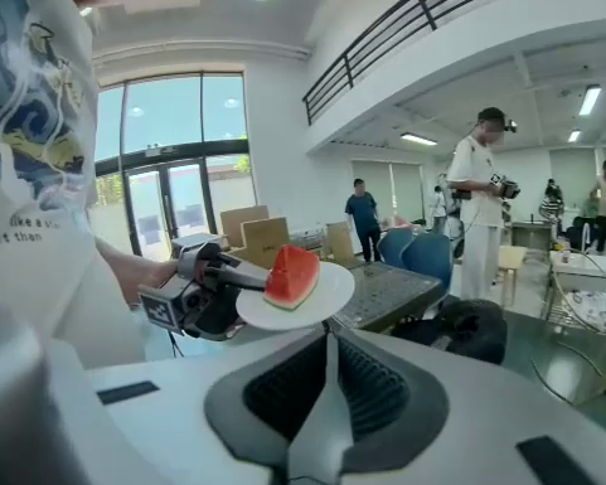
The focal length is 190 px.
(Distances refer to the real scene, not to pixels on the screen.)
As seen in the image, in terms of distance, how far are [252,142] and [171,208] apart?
2.170 meters

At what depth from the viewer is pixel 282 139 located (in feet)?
13.277

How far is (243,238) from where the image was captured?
2.456 m

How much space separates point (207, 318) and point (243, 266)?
0.272 ft

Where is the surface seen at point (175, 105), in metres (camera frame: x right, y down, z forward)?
(-2.849, -2.921, 3.294)

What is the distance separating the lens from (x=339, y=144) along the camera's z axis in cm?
457.7

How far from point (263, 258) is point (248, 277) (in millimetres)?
2378

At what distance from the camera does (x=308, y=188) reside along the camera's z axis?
442.6 centimetres

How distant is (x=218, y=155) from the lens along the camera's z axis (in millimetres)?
3844

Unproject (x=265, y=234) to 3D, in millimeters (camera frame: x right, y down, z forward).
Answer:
(-504, -100, 2539)

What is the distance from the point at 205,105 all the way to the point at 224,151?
3.968 ft

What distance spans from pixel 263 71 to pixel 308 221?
3.761 m

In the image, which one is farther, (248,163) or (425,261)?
(248,163)

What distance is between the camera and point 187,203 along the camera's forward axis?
12.254ft

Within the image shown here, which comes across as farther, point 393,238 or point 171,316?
point 393,238

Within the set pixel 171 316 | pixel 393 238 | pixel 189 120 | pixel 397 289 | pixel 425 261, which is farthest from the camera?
pixel 189 120

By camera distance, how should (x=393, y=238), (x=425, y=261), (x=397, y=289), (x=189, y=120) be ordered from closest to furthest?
(x=397, y=289)
(x=425, y=261)
(x=393, y=238)
(x=189, y=120)

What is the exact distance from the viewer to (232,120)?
3.775 meters

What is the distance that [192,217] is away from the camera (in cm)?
378.6

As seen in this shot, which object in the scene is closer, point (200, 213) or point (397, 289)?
point (397, 289)

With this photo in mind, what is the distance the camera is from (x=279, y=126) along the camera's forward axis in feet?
13.012

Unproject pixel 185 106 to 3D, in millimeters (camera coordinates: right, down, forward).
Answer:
(-2627, -2899, 3370)

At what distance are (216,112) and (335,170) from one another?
3.131 metres
